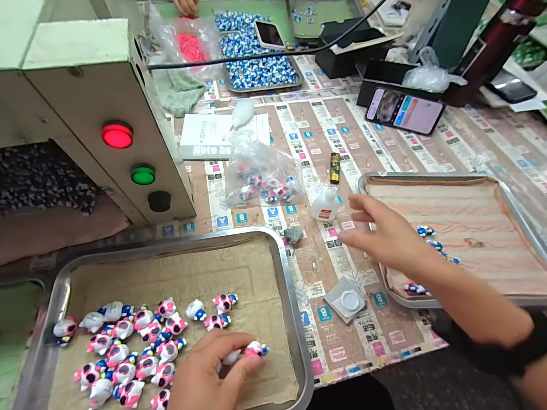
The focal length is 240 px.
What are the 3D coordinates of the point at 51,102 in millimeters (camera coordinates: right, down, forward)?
(-200, -92, 218)

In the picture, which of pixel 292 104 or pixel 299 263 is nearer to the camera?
pixel 299 263

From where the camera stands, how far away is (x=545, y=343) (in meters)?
0.232

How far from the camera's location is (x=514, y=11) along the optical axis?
0.452 metres

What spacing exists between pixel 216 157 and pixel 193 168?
0.176 ft

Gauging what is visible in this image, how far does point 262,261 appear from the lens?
40.3 centimetres

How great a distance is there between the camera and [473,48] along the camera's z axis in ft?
1.734

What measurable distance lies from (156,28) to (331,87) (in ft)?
1.612

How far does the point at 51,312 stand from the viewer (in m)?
0.334

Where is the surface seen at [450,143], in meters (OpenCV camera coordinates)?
(0.414, -0.144, 0.569)

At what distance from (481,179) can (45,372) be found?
789 millimetres

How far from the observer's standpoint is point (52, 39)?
0.212 m

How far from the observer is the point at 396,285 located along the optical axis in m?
0.392

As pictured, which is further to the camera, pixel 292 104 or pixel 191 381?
pixel 292 104

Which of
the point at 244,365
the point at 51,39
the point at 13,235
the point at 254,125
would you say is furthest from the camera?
the point at 254,125

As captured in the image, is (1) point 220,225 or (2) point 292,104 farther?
(2) point 292,104

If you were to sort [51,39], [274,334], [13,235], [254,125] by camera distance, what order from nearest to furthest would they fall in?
[51,39] → [274,334] → [13,235] → [254,125]

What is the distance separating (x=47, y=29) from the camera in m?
0.220

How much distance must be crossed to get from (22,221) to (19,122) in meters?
0.287

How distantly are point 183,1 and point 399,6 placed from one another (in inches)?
28.23

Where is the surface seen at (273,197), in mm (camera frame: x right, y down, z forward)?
(0, -14, 463)

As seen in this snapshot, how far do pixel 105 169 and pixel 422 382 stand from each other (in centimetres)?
119.4

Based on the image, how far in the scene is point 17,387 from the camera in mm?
292
